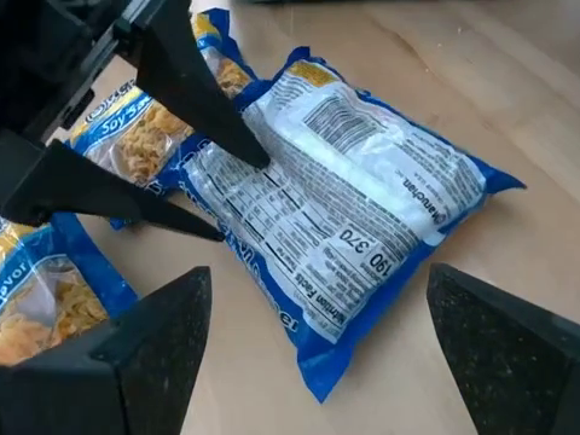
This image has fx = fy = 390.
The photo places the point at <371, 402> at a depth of 15.5 cm.
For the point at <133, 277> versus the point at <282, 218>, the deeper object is the point at <133, 277>.
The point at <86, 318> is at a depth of 18.9 cm.
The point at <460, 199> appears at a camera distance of 15.8 cm.
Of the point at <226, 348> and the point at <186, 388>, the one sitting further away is the point at <226, 348>.
